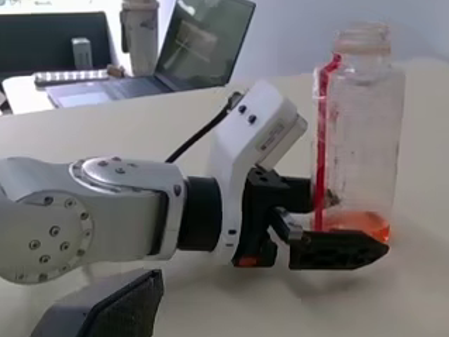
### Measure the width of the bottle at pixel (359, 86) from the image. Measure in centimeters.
about 5.8 cm

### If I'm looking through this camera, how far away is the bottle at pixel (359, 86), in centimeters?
about 33.3 cm

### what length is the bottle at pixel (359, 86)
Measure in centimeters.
about 13.2 cm

